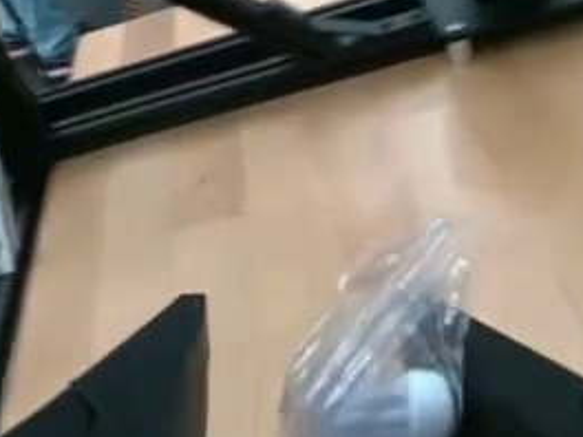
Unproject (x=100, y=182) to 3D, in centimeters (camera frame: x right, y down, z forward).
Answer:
(-13.0, -2.5, 47.8)

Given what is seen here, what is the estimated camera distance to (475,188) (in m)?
0.388

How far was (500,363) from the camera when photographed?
0.084 meters

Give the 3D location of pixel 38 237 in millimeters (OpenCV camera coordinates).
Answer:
(-164, 12, 454)

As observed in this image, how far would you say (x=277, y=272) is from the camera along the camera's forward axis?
0.380 meters

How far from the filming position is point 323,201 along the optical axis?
0.409 meters

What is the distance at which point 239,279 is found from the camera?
384mm

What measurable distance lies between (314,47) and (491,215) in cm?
17.5

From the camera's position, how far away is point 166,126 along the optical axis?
500 mm

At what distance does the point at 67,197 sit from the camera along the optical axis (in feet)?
1.562

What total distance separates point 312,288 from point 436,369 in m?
0.279

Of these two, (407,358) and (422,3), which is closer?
(407,358)

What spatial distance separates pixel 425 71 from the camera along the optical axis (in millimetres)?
471

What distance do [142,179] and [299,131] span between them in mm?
108

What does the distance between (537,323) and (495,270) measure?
3.5 cm

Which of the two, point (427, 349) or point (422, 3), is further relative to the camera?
point (422, 3)

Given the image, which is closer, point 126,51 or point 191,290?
point 191,290
